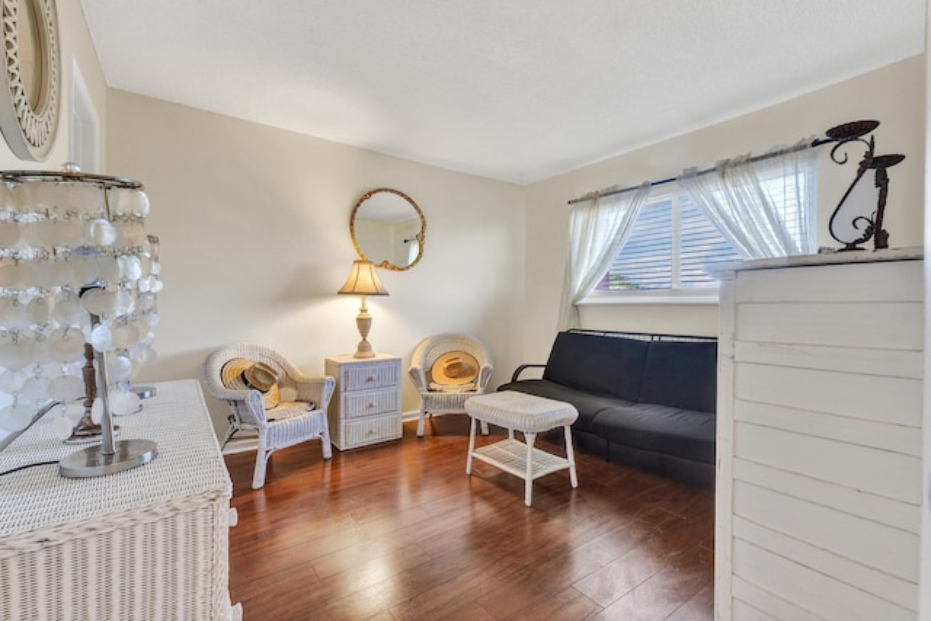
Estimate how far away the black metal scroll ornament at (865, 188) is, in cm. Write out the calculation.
Edges: (860, 119), (860, 249)
Physical size: about 34.0 cm
Apparent size = 249 - 119 = 130 px
Focal length: about 420 px
Distance from the camera = focal length * physical size / apparent size = 420 * 34.0 / 130 = 109.8 cm
